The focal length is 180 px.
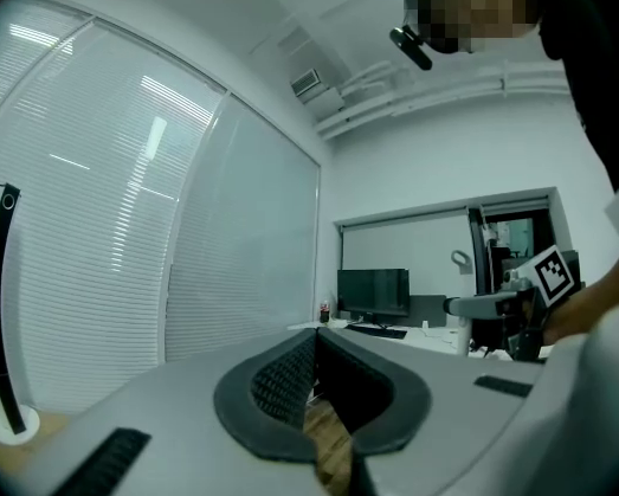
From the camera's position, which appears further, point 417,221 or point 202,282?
point 417,221

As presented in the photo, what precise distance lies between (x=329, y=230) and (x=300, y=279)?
65.5 cm

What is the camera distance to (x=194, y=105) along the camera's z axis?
0.79 m

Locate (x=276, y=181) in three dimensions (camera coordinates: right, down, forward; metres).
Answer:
(-0.257, -0.511, 1.314)

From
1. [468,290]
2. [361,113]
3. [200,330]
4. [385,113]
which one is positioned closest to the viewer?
[468,290]

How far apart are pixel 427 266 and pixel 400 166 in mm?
987

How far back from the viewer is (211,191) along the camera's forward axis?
2.980 feet

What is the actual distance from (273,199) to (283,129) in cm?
67.5

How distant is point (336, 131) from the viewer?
5.826 feet

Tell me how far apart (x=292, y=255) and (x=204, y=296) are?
72.5 centimetres

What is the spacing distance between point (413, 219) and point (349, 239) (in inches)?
26.83

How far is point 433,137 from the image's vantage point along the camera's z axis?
4.418 feet

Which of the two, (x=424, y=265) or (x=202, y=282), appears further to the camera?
(x=424, y=265)

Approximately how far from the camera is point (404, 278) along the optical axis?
117.2 centimetres

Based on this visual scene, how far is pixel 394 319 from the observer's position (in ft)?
4.07

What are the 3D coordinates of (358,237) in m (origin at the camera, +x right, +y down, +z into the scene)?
(0.509, -0.112, 1.823)

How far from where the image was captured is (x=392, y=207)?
150.7 centimetres

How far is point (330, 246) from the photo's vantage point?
5.945ft

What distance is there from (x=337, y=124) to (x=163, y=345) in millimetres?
2371

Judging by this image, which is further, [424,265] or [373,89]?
[373,89]

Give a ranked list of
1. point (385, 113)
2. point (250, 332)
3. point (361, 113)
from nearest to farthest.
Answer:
point (250, 332)
point (385, 113)
point (361, 113)

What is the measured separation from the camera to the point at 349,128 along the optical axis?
1.70 metres

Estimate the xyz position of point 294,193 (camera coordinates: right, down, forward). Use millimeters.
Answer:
(-132, -462, 1466)
